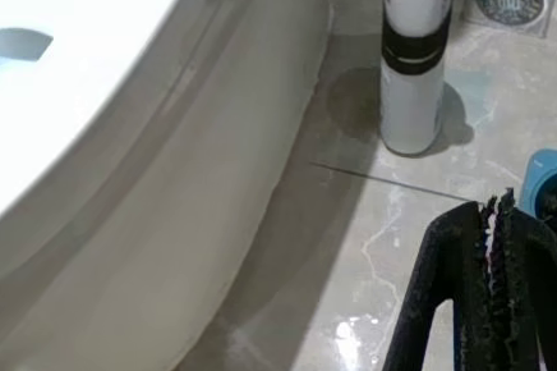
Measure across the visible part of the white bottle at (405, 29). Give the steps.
Physical size: about 5.5 cm
Edge pixels: (383, 27), (447, 33)
Apparent size = sqrt((447 - 383)^2 + (33 - 27)^2) = 64 px
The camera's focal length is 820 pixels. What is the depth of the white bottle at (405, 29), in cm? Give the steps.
Distance = focal length * physical size / apparent size = 820 * 5.5 / 64 = 70.5 cm
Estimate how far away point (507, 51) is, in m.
0.913
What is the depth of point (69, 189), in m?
0.393
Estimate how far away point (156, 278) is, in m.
0.655
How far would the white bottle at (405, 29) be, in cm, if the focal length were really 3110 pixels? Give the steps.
Distance = focal length * physical size / apparent size = 3110 * 5.5 / 64 = 267.3 cm
